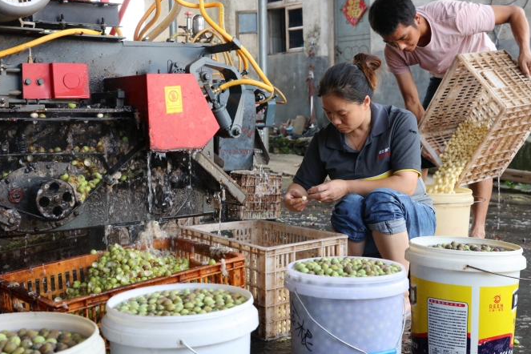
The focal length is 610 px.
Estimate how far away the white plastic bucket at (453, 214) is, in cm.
354.1
